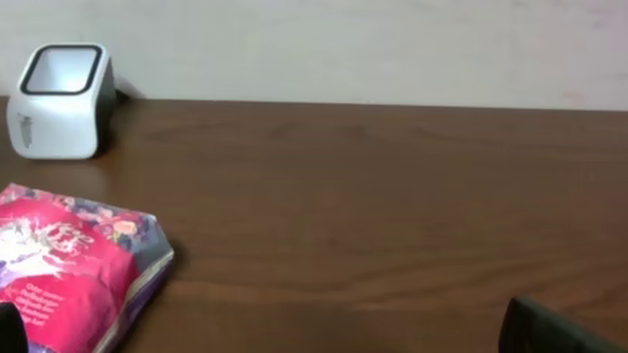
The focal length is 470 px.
Question: How much farther off is the spot at pixel (92, 175) than the spot at pixel (212, 282)? Tell me briefly.
Answer: 0.105 m.

Question: Is the spot at pixel (621, 259) farther from the camera than the spot at pixel (367, 310), or is it the other way around? Answer in a sentence.
Answer: The spot at pixel (621, 259) is the more distant one.

Question: The spot at pixel (397, 159) is how far from the camera? Answer in a sentence.
Answer: That's 0.498 m.

Question: Give me the direct distance from the spot at pixel (92, 175) to the spot at pixel (621, 259). Tell me briefly.
Answer: 0.453 m or so.

